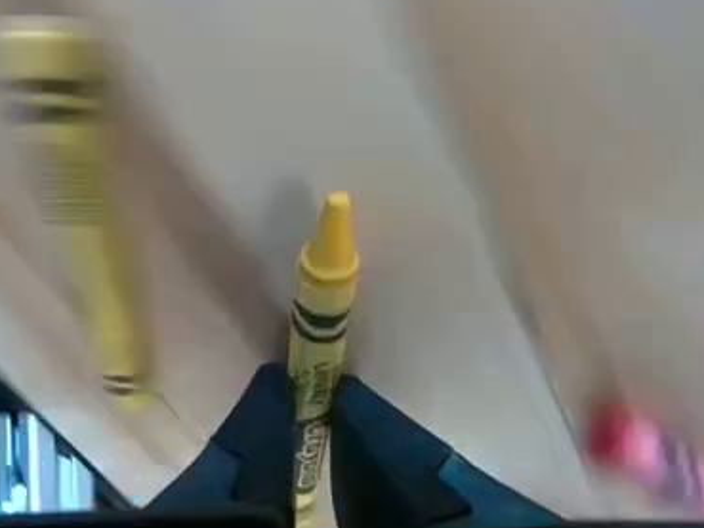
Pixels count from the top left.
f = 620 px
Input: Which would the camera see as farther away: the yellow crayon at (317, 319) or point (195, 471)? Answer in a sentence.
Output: Given the yellow crayon at (317, 319) and point (195, 471), the farther one from the lens is the yellow crayon at (317, 319).
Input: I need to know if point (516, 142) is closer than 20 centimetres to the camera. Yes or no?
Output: yes
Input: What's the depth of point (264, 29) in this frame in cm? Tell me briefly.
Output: From the lens, point (264, 29) is about 7.3 centimetres away.
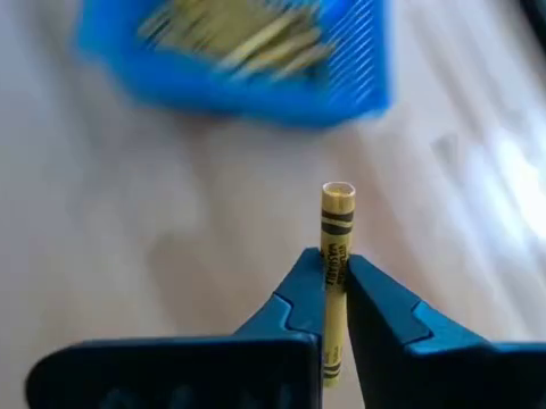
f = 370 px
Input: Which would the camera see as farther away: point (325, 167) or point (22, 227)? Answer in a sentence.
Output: Given point (325, 167) and point (22, 227), the farther one from the lens is point (325, 167).
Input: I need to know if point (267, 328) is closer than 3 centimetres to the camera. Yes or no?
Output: no
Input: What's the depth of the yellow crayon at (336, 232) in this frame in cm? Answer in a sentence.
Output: From the lens, the yellow crayon at (336, 232) is about 9.5 centimetres away.
